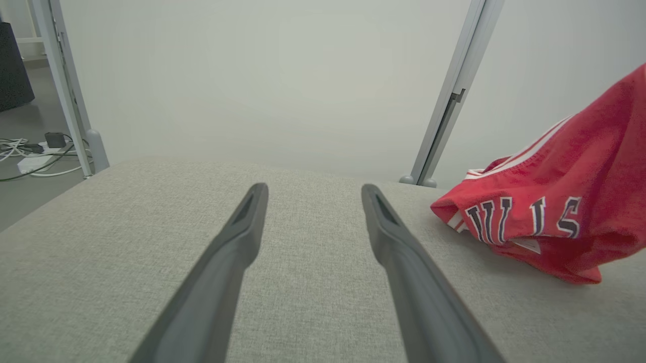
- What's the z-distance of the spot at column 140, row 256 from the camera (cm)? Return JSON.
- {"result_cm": 22.9}
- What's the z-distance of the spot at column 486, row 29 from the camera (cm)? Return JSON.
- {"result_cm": 54.4}
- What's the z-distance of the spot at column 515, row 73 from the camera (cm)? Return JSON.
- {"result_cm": 58.2}
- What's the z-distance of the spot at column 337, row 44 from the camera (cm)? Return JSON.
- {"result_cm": 58.3}
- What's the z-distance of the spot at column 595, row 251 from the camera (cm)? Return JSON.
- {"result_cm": 21.1}
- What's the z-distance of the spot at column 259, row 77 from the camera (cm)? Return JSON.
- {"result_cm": 63.3}
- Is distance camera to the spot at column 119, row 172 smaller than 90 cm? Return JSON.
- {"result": true}
